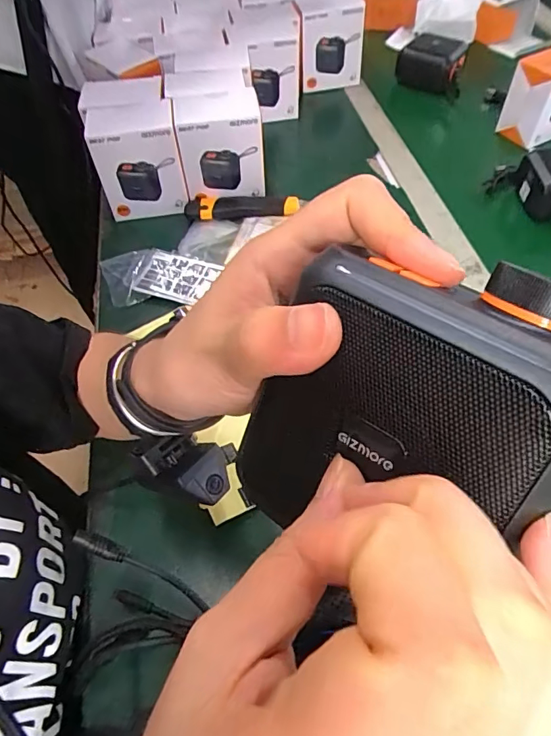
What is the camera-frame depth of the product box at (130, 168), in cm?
58.1
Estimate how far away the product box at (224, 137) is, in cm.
58.4
